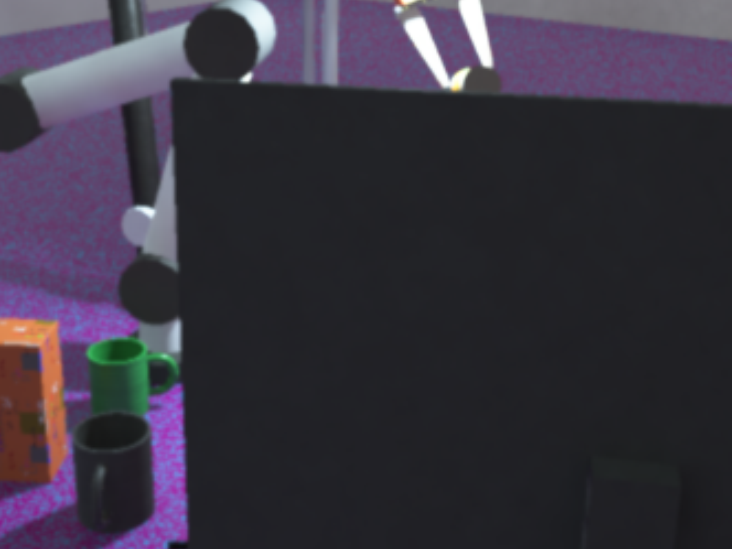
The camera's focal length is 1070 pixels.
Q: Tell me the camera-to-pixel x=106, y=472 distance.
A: 106.8 cm
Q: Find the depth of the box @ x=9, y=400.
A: 113.4 cm
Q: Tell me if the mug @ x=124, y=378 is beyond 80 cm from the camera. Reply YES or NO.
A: YES
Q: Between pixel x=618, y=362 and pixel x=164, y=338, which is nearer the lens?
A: pixel x=618, y=362
